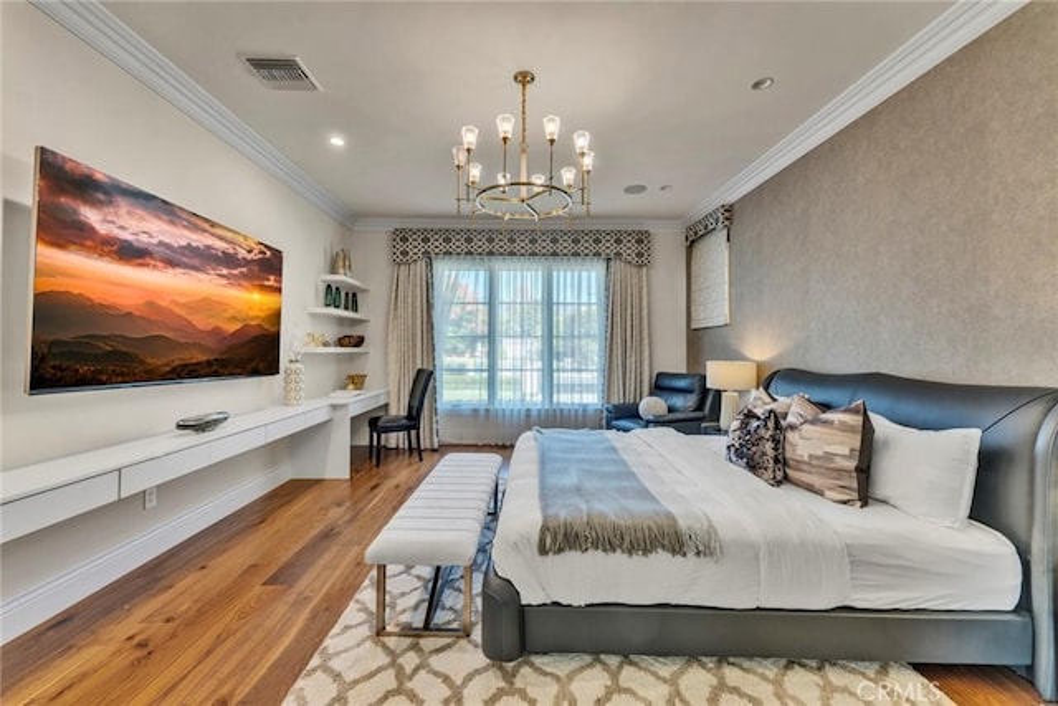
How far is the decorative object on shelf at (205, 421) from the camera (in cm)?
259.0
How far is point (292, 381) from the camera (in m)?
3.81
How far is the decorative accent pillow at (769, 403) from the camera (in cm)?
262.3
